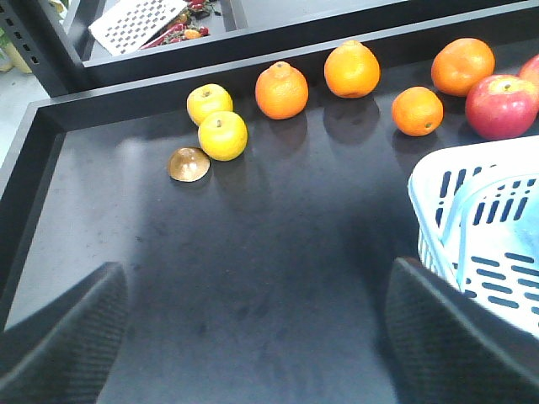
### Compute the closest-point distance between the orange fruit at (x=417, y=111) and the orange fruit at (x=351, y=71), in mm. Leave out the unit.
64

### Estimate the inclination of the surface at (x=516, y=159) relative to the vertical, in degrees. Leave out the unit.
7

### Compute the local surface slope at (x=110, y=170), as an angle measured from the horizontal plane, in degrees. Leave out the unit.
0

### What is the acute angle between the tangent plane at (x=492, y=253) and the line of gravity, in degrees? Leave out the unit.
81

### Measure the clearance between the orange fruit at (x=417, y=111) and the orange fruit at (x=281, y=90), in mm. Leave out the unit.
139

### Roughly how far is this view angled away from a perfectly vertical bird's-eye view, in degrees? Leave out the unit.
38

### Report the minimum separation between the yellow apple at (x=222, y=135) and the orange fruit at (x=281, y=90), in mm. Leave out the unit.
54

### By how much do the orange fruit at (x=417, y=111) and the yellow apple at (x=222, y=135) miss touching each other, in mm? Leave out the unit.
228

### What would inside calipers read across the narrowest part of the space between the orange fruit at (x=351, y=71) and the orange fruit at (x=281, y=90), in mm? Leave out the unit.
33

